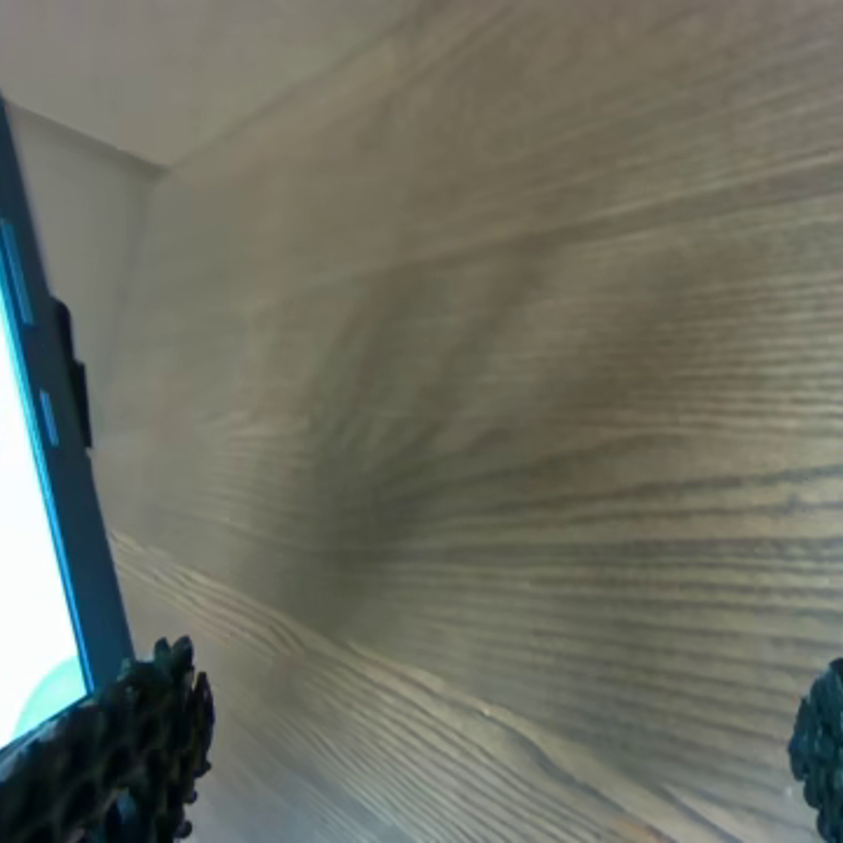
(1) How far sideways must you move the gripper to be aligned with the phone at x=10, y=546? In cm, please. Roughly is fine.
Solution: Left: 10 centimetres
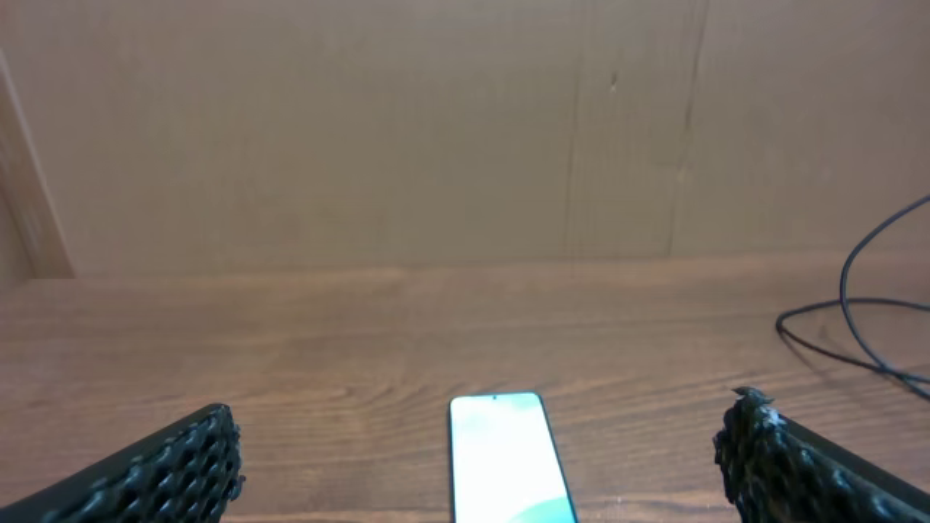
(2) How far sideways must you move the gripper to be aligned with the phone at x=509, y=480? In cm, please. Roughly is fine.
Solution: Right: 3 centimetres
